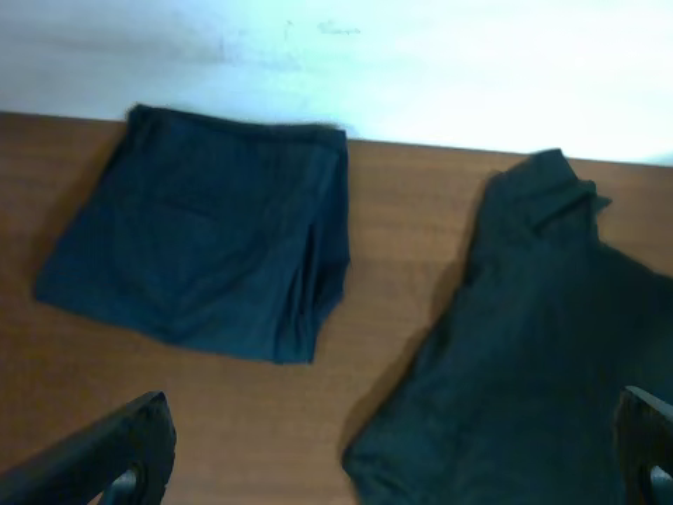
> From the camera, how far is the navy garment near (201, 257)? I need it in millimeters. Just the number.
458
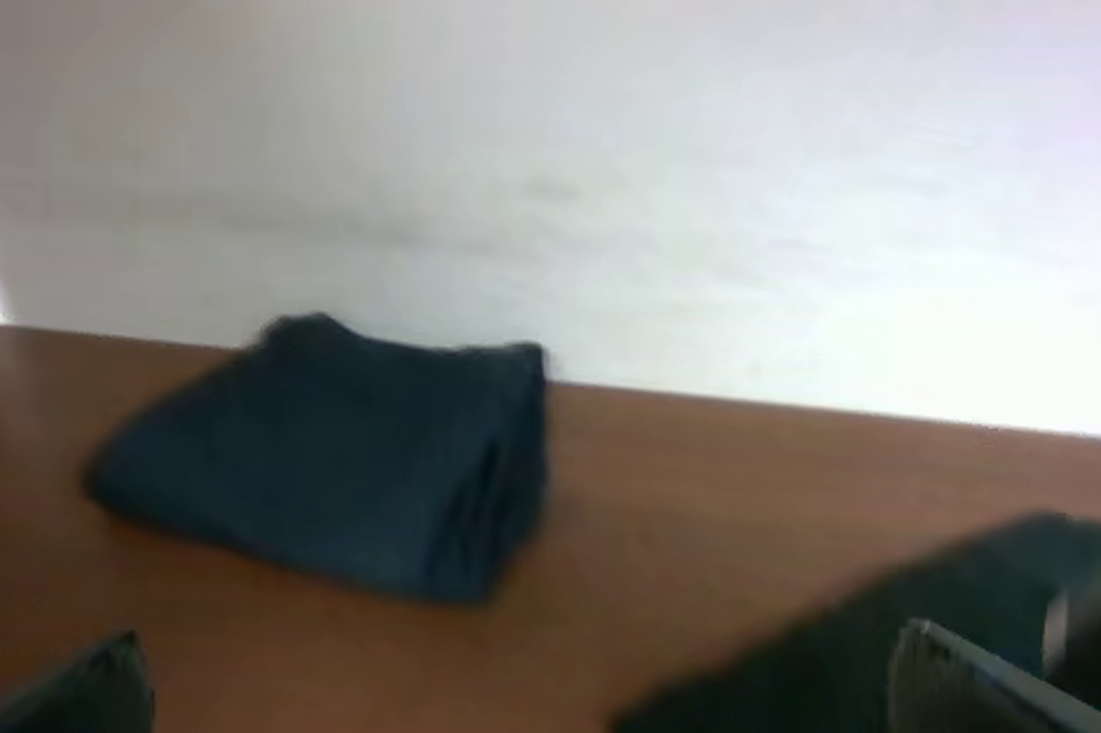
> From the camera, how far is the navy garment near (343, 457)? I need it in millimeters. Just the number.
495
